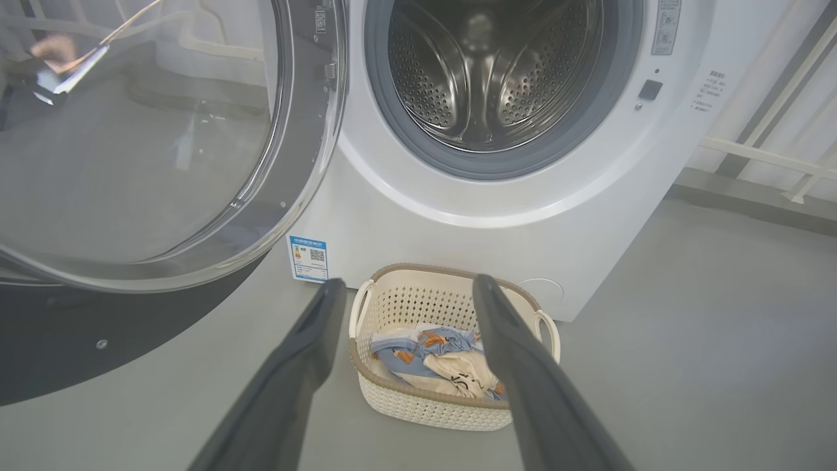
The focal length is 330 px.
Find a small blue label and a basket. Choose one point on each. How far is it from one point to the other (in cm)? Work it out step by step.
Small blue label: pixel (309, 252), depth ~ 57.9 cm
Basket: pixel (414, 293), depth ~ 57.3 cm
Difference in the image plane ~ 19.9 cm
Depth difference = 57.9 - 57.3 = 0.6 cm
Straight-line distance = sqrt(difference in the image plane**2 + depth difference**2) = sqrt(19.9**2 + 0.6**2) = 19.9 cm
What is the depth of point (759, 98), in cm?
115.5
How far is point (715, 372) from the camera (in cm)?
62.2
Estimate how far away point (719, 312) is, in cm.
76.0
